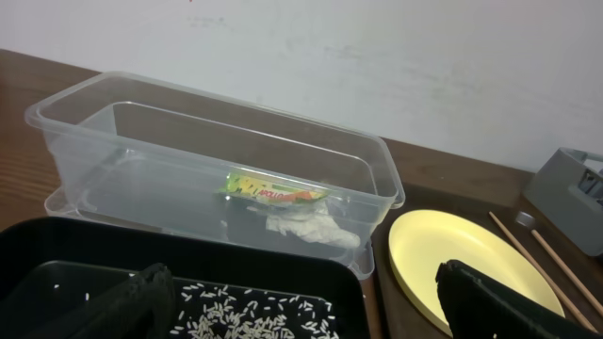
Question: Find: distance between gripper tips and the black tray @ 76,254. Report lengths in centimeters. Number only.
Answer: 23.8

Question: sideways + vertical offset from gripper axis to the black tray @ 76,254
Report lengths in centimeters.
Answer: 18.2 to the left, 9.6 down

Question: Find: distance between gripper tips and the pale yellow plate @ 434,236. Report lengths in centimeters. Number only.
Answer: 33.9

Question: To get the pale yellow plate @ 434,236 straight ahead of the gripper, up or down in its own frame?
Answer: down

